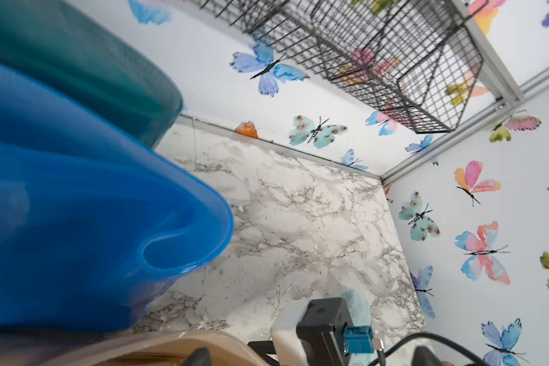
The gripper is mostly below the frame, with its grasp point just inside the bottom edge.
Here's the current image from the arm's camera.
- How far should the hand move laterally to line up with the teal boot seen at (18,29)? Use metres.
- Left 0.136 meters
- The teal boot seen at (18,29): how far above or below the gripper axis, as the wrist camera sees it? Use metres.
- Up 0.098 meters
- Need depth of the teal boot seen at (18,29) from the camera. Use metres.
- 0.130 meters
